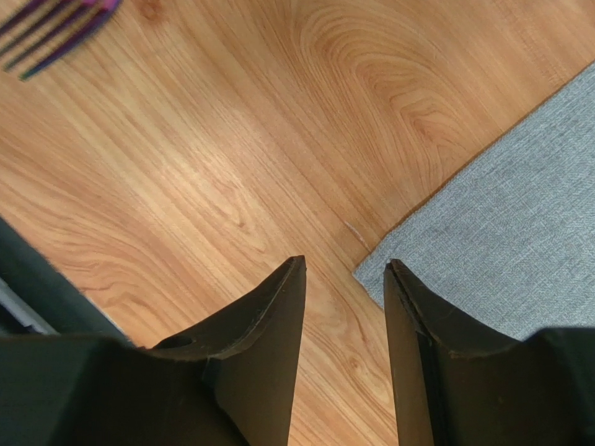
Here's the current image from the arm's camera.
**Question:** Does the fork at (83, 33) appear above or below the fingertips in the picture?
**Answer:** The fork at (83, 33) appears above the fingertips in the picture.

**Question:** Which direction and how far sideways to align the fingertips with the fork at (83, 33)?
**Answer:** For the fork at (83, 33): 11.1 cm left.

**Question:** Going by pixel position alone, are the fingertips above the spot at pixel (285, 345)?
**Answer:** Yes.

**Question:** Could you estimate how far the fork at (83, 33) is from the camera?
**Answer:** It's roughly 16.9 cm from the lens.

